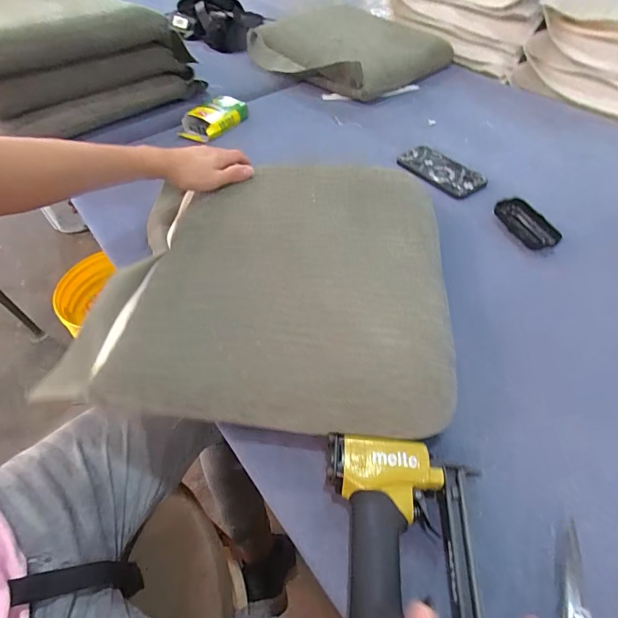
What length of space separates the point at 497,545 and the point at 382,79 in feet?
2.959

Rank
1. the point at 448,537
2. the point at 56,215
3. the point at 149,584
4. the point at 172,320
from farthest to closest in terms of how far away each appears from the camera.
the point at 56,215 > the point at 149,584 > the point at 172,320 > the point at 448,537

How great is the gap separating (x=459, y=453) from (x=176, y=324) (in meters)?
0.321

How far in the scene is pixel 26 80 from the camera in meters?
0.714

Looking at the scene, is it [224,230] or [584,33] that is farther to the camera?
[584,33]

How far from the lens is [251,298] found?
1.400ft

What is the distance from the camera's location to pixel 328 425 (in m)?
0.365

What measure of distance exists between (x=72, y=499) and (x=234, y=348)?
0.871 feet

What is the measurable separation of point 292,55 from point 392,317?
95.4cm

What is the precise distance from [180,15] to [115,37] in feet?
2.205

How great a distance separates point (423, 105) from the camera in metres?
0.899

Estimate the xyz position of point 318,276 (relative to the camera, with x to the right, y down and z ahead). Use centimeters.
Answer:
(1.1, -3.8, 45.3)

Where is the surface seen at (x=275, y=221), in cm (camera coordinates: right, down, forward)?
(-4.6, -12.2, 53.3)

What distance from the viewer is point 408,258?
0.476 meters

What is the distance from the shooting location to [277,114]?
992mm

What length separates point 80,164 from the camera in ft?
1.548

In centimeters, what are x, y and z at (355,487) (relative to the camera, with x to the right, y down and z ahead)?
(4.1, 16.0, 34.4)

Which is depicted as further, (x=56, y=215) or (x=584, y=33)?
(x=56, y=215)

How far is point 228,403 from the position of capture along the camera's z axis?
371mm

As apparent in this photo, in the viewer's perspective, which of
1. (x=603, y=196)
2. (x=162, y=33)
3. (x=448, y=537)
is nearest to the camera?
(x=448, y=537)

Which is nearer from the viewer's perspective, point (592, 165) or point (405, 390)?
point (405, 390)

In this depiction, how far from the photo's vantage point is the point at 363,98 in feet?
2.935

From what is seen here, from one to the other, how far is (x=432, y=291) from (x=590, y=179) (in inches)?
19.65
